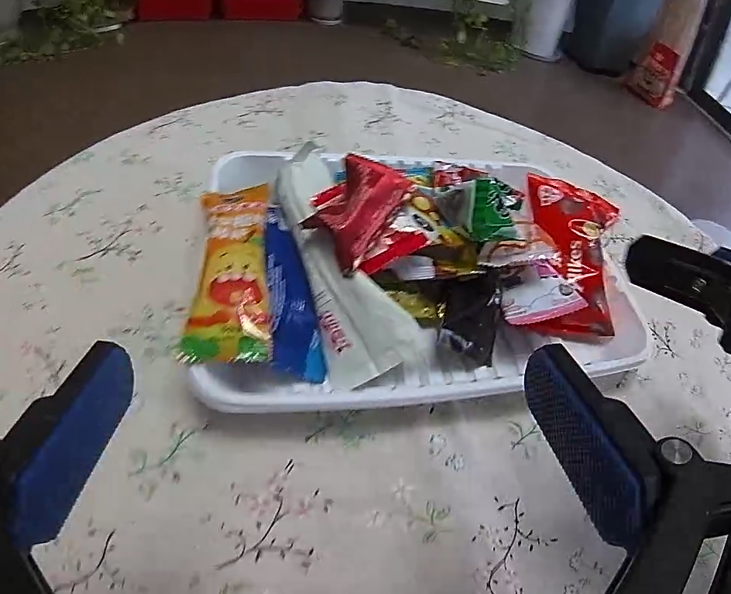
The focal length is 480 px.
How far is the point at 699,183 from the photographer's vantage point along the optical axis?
1.735 m

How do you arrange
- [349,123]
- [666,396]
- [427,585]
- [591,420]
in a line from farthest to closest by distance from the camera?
[349,123], [666,396], [427,585], [591,420]

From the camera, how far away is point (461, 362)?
0.844ft

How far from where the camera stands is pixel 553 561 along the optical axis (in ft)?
0.643

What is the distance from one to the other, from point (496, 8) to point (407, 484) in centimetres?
263.6

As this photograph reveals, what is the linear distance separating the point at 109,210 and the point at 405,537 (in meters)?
0.284

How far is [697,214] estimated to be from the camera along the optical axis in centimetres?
156.8

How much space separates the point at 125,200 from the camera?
0.315 m

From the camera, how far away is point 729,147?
2.083m

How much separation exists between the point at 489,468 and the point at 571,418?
15.7cm

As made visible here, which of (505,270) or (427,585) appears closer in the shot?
(427,585)

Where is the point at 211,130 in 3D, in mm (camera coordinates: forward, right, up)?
(379, -133, 141)

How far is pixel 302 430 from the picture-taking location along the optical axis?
0.233 m

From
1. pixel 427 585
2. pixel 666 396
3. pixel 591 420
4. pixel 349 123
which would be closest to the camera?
pixel 591 420

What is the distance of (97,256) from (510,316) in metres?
0.258

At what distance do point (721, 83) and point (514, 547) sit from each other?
11.225 ft

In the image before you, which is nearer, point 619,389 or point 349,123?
point 619,389

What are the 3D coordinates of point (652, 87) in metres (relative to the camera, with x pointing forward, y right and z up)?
(2.156, 1.655, 1.077)

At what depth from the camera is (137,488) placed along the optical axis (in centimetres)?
19.5

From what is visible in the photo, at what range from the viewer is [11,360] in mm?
217

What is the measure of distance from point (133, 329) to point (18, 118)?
5.353ft

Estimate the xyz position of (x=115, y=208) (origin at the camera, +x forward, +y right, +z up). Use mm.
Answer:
(308, -180, 58)

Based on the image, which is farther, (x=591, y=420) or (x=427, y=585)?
(x=427, y=585)
